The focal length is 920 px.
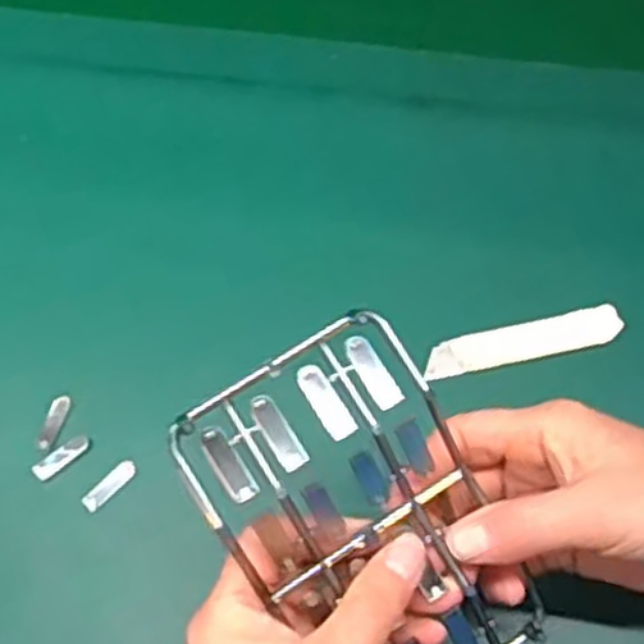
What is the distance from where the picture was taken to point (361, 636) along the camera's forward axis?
302 millimetres

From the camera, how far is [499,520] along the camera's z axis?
1.088 feet

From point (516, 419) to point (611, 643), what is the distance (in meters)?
0.127

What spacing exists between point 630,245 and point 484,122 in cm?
12.0

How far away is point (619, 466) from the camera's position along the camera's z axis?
327mm

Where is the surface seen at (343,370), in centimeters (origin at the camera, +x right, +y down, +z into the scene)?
(0.8, 1.7, 32.8)

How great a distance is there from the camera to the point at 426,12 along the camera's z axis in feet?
2.016

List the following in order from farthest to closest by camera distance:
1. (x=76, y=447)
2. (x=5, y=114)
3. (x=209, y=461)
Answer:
(x=5, y=114) → (x=76, y=447) → (x=209, y=461)

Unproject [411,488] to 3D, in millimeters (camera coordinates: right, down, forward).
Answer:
(34, 62, 342)

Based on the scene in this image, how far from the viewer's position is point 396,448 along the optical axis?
33.3 centimetres

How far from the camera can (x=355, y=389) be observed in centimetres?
32.7

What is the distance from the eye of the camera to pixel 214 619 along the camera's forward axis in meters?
0.321

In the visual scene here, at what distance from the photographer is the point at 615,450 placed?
1.086ft

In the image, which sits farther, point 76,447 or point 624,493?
point 76,447

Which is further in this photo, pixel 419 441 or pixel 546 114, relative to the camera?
pixel 546 114

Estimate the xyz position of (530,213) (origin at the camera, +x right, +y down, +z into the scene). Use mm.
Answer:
(130, -68, 565)

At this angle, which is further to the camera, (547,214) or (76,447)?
(547,214)

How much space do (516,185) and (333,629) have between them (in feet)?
1.102

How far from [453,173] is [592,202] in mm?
88

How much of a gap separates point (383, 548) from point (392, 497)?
0.019 metres

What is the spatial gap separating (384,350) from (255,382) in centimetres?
4.7

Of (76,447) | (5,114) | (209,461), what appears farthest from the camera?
(5,114)

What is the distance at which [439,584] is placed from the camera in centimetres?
34.0
